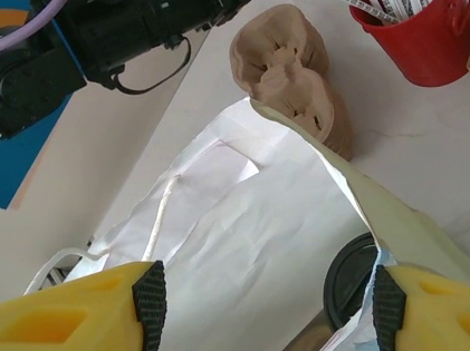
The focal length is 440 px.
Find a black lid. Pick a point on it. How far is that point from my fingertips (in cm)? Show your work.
Where the fingertips would meet: at (269, 283), depth ≈ 9.4 cm
Black lid: at (351, 269), depth ≈ 30.2 cm
Ahead = object depth - fingertip depth = 30.2 - 9.4 = 20.8 cm
Right of the fingertips ≈ 5.9 cm
Down from the fingertips ≈ 6.4 cm
Total distance = √(ahead² + right² + down²) = √(20.8² + 5.9² + 6.4²) = 22.5 cm
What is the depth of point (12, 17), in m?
0.67
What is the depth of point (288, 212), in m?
0.31
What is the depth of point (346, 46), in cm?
57.3
